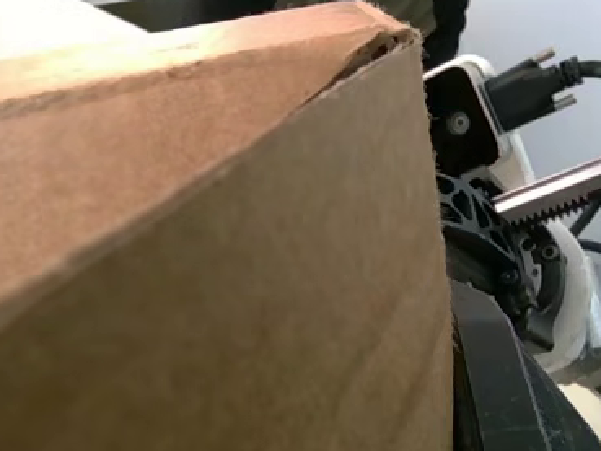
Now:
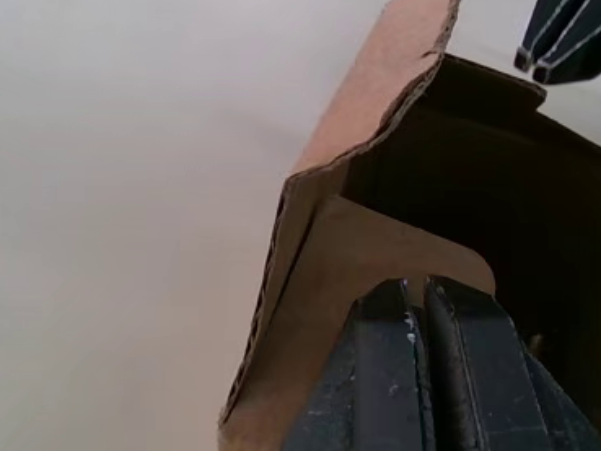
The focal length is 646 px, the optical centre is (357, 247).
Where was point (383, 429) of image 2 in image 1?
on the gripper
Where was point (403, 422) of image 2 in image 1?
on the gripper
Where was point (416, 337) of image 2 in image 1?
on the gripper
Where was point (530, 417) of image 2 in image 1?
on the gripper
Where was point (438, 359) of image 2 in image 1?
on the gripper
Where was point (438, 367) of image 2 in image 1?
on the gripper
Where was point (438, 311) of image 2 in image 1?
on the gripper
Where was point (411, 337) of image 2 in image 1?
on the gripper
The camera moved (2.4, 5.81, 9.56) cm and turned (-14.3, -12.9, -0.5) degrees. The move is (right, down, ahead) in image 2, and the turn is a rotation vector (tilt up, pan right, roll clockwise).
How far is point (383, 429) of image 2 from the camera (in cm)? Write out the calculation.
In image 1: it moves with the camera, so can't triangulate
Depth ≈ 6.2 cm
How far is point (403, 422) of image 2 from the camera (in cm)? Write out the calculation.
In image 1: it moves with the camera, so can't triangulate
Depth ≈ 6.3 cm
